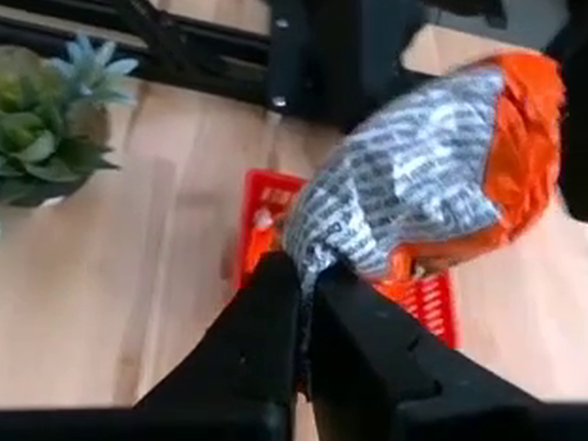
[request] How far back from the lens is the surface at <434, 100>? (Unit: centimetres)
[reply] roughly 10.2 cm
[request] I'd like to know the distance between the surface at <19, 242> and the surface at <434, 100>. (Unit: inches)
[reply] roughly 14.8 in
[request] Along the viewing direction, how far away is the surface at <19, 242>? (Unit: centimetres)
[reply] roughly 41.1 cm
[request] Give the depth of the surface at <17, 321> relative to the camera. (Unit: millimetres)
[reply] roughly 382 mm
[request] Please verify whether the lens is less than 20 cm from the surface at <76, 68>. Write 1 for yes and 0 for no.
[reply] 0
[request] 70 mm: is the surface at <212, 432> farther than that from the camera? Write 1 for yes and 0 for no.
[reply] 0
